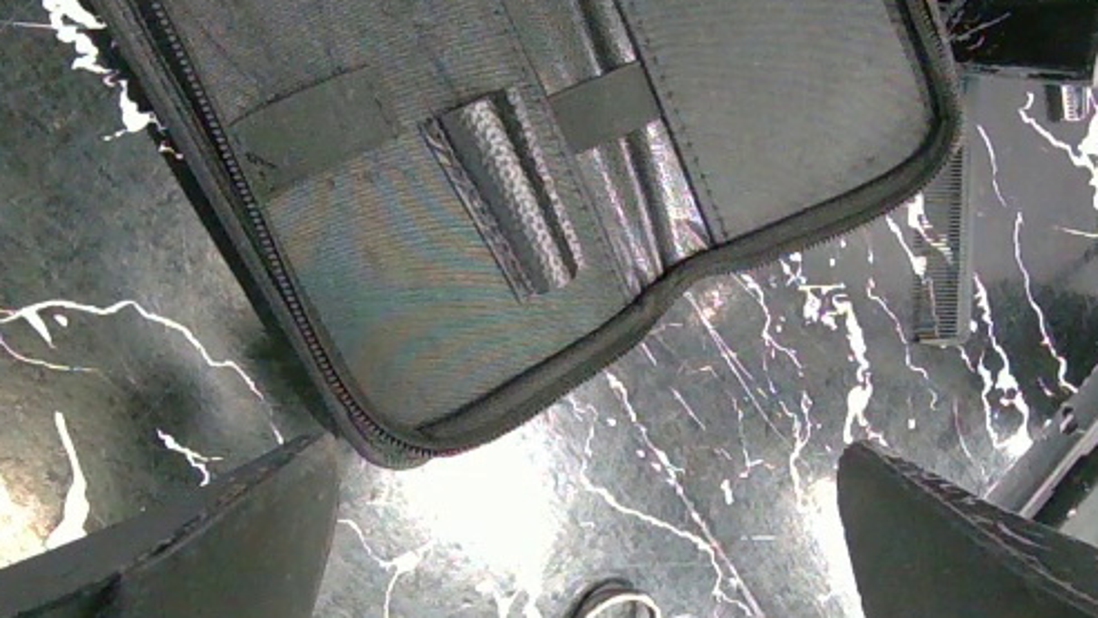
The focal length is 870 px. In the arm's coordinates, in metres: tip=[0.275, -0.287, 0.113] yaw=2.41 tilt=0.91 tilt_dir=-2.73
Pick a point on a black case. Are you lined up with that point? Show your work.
Black case: pixel (496, 74)
Going straight down, the gripper lands at: (434, 405)
Error right in the picture: about 0.018 m
Error up in the picture: about 0.086 m
Picture right, in the arm's axes = (cos(yaw), sin(yaw)) = (cos(2.41), sin(2.41)) = (-0.744, 0.668)
Picture up, in the arm's axes = (-sin(yaw), cos(yaw)) = (-0.668, -0.744)
Move = error right * picture right + error up * picture up = 0.018 * (-0.744, 0.668) + 0.086 * (-0.668, -0.744) = (-0.071, -0.052) m
Goal = tip + move = (0.275, -0.287) + (-0.071, -0.052) = (0.204, -0.339) m
Distance to move = sqrt((-0.071)^2 + (-0.052)^2) = 0.088 m
Lined up (within 0.02 m)? 0.088 >= 0.02, so no
